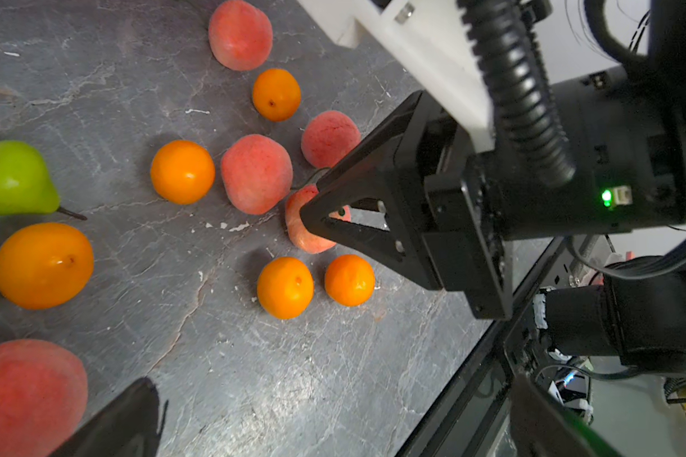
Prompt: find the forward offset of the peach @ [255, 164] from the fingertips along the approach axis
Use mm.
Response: 129 mm.

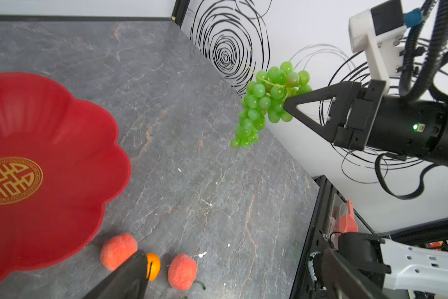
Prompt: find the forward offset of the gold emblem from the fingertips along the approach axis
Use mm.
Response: 137 mm.

